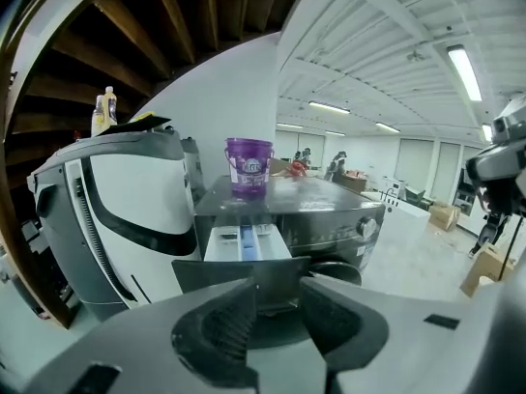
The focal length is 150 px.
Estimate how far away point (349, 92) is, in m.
2.646
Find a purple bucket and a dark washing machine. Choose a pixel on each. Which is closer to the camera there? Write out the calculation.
Purple bucket: at (249, 156), depth ≈ 45.9 cm
Dark washing machine: at (327, 223), depth ≈ 38.6 cm
Comparison: 38.6 < 45.9
Closer: dark washing machine
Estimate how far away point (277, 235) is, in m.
0.352
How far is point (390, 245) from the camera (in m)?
2.107
